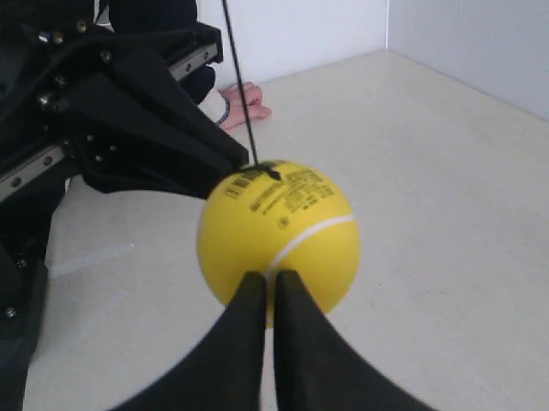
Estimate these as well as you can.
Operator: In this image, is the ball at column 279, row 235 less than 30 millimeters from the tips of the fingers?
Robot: yep
